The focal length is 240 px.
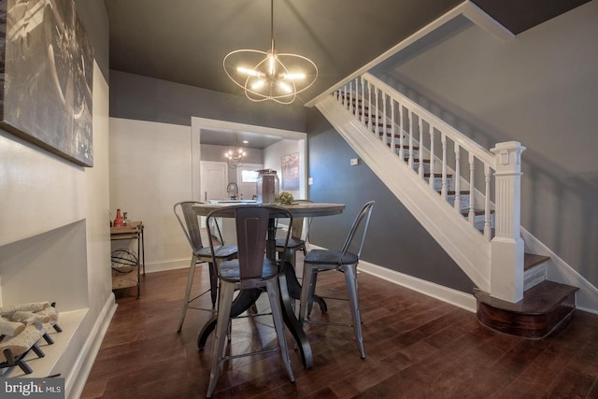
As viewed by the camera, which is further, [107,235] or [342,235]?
[342,235]

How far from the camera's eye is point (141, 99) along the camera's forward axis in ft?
10.6

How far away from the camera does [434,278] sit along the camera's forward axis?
2.43 metres

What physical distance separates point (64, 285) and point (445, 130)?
312 centimetres

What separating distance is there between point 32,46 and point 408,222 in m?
2.94

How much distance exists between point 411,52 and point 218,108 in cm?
293

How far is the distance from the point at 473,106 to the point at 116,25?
12.6 ft

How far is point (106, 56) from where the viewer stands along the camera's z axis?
216 cm

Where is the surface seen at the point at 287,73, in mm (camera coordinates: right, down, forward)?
(-113, -1225, 2330)

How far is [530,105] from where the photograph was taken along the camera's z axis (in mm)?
2348

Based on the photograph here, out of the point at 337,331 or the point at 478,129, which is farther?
the point at 478,129

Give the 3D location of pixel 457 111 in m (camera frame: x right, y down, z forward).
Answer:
(1.92, -1.06, 2.91)

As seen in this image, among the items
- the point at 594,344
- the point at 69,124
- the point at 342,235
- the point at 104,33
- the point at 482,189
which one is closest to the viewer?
the point at 69,124

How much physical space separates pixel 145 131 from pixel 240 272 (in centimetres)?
296

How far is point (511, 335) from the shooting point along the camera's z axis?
1.74 meters

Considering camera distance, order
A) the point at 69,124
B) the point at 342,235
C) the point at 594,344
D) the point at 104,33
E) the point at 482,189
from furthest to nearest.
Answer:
the point at 342,235 → the point at 482,189 → the point at 104,33 → the point at 594,344 → the point at 69,124

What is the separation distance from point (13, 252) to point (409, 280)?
307 centimetres

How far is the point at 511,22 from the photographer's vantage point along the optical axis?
7.51ft

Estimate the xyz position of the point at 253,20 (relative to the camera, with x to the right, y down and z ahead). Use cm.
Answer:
(-43, -170, 228)

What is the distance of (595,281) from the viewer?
2.01 m

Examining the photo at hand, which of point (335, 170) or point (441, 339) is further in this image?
point (335, 170)

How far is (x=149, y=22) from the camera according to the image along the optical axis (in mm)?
2295

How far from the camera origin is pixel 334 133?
12.6ft
